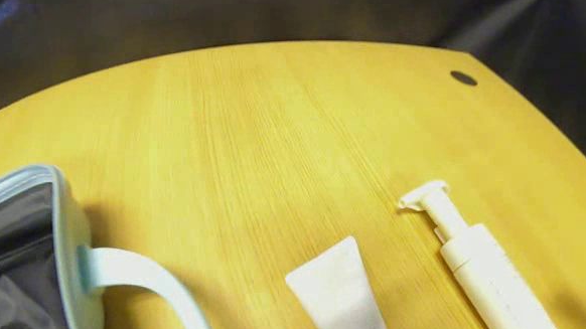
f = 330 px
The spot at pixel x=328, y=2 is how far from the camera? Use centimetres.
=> The spot at pixel x=328, y=2 appears at a camera distance of 49.0 cm.
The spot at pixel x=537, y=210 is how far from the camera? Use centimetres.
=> The spot at pixel x=537, y=210 appears at a camera distance of 27.3 cm.
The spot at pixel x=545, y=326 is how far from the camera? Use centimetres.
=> The spot at pixel x=545, y=326 appears at a camera distance of 13.5 cm.
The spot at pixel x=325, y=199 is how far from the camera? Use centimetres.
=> The spot at pixel x=325, y=199 appears at a camera distance of 26.3 cm.
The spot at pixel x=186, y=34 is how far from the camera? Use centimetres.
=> The spot at pixel x=186, y=34 appears at a camera distance of 46.4 cm.
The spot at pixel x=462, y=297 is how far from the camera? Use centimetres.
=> The spot at pixel x=462, y=297 appears at a camera distance of 19.4 cm.
